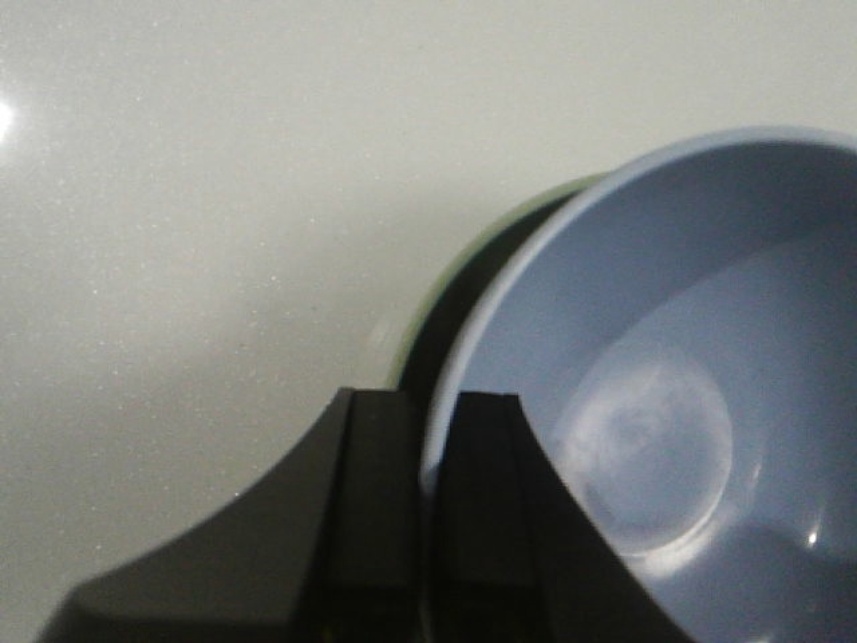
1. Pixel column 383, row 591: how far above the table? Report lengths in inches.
roughly 4.9 inches
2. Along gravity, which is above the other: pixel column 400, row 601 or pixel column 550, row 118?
pixel column 400, row 601
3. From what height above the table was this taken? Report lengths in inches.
roughly 7.8 inches
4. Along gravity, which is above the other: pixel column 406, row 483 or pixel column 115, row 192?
pixel column 406, row 483
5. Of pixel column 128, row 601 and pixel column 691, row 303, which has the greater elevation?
pixel column 128, row 601
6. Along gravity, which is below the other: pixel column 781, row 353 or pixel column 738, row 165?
pixel column 781, row 353
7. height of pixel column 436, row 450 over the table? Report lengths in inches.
roughly 3.8 inches
